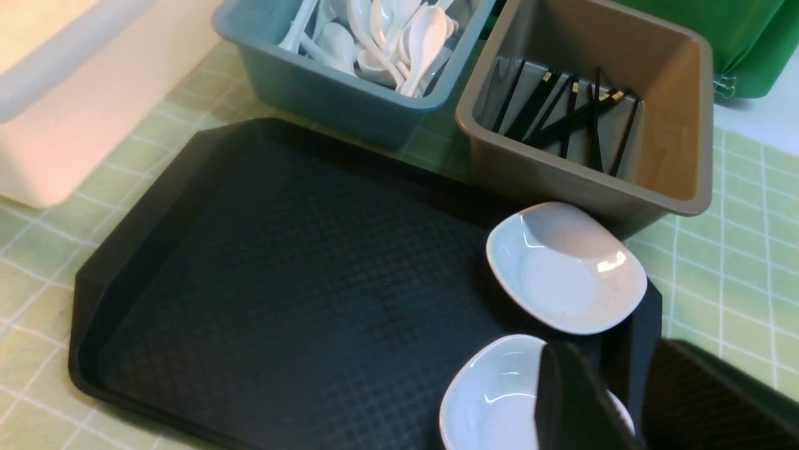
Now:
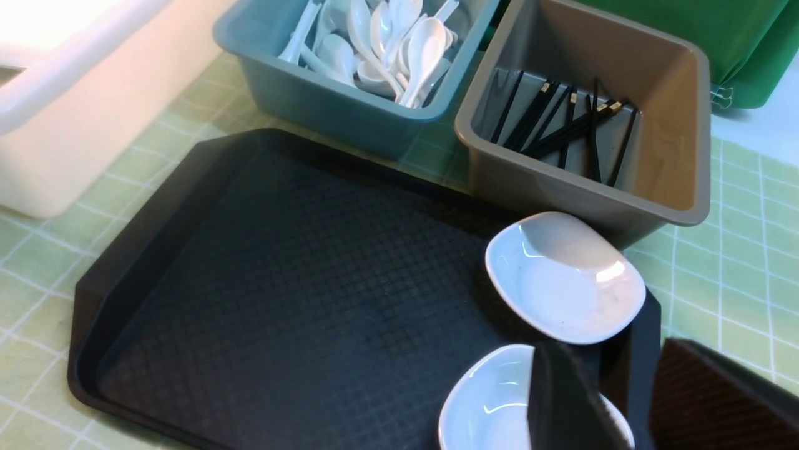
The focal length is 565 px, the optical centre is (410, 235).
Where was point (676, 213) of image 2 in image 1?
[678, 203]
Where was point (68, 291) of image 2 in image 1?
[68, 281]
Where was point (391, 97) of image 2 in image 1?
[391, 86]
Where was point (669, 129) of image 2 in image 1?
[671, 119]
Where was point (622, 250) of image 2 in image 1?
[623, 240]
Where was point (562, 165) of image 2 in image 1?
[563, 155]
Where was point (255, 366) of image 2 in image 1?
[256, 356]
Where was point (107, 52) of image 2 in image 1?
[105, 41]
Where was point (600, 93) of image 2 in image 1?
[602, 83]
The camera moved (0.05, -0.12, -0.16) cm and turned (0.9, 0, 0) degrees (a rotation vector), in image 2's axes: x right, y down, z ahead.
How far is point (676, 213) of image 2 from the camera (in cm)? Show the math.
In image 1: (678, 203)
Lens distortion: small
Corrected for the turn = (678, 203) rotated by (-0.9, 0, 0) degrees = (678, 212)
Disparity in x = 678 - 676 = 2 px, too small to triangulate
Estimated depth: about 46.0 cm
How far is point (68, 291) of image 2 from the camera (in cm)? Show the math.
In image 1: (68, 281)
Lens distortion: small
Corrected for the turn = (68, 281) rotated by (-0.9, 0, 0) degrees = (68, 290)
Disparity in y = 290 - 291 = -1 px, too small to triangulate
Estimated depth: about 43.7 cm
